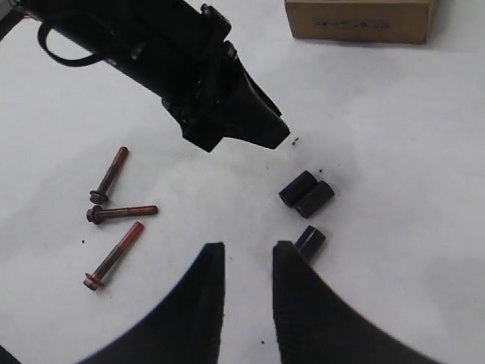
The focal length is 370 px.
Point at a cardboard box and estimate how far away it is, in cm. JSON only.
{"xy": [360, 18], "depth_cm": 39.3}
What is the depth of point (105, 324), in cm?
33.5
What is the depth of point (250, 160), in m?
0.378
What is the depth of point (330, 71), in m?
0.406
